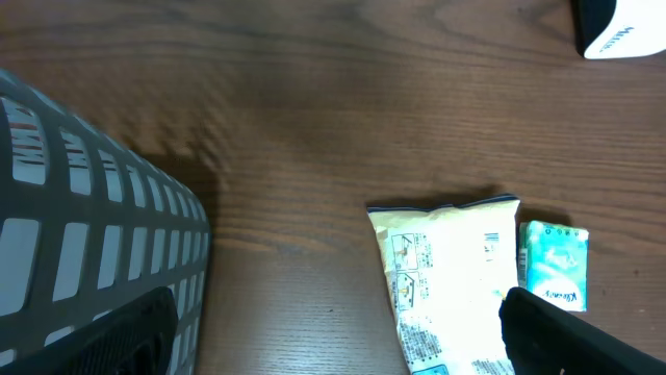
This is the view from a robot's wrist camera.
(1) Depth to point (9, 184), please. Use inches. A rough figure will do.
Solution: 4in
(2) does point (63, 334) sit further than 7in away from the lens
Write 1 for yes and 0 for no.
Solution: 0
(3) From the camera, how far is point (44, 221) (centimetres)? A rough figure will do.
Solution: 11cm
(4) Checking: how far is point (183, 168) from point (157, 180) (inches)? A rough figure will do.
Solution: 5in
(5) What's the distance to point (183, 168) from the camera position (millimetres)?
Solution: 333mm
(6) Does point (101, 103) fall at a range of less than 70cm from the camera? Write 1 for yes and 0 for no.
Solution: 1
